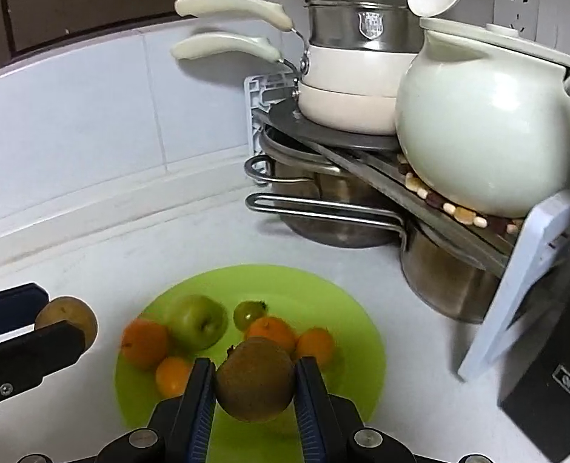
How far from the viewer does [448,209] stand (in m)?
0.26

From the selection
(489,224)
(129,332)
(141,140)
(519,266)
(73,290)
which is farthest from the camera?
(141,140)

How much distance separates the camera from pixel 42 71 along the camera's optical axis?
350 mm

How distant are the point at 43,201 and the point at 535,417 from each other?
1.948ft

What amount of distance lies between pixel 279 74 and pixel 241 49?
0.286 ft

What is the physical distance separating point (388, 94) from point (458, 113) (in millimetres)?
133

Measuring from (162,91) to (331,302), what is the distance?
33.5 centimetres

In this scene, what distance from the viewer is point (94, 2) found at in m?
0.39

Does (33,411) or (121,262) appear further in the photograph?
(121,262)

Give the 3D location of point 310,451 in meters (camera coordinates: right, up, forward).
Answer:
(0.007, -0.054, 0.081)

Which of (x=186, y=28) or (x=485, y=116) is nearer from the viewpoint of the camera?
(x=485, y=116)

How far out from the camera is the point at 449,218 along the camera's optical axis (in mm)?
255

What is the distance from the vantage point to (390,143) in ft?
1.12

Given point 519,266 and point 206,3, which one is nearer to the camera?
point 519,266

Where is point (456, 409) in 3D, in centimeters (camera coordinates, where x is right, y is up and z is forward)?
(14.3, -14.1, 25.7)

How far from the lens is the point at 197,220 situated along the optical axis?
19.26 inches

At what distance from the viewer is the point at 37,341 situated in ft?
0.34

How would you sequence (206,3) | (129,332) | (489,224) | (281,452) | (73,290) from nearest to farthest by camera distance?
(281,452) < (489,224) < (129,332) < (206,3) < (73,290)

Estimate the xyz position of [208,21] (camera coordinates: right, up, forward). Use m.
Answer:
(-0.092, 0.276, 0.426)

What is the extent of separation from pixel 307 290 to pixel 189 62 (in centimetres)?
32.3

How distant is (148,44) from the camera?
402 mm

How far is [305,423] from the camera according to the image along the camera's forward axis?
9.0 centimetres

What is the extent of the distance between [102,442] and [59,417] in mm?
51
